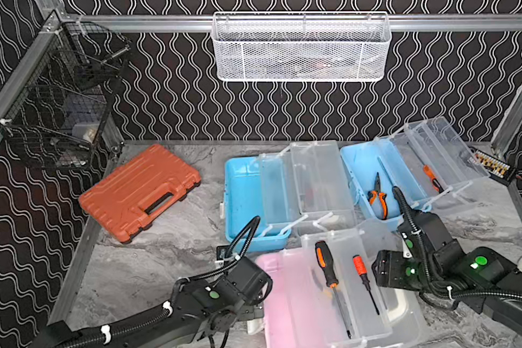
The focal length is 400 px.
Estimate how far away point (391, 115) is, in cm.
119.3
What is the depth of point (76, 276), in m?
0.993
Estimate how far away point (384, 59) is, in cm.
91.9
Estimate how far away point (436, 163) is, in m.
1.032
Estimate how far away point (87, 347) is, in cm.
45.4
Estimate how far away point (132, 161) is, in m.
1.120
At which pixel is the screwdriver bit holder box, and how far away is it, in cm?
(499, 169), 113.6 cm
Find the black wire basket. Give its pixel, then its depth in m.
(64, 99), 0.968 m
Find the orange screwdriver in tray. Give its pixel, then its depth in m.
(426, 169), 1.035 m
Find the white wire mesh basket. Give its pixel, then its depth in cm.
(283, 42), 60.8 cm
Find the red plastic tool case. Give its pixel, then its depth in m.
(127, 201), 1.028 m
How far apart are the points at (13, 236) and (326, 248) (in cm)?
63.0
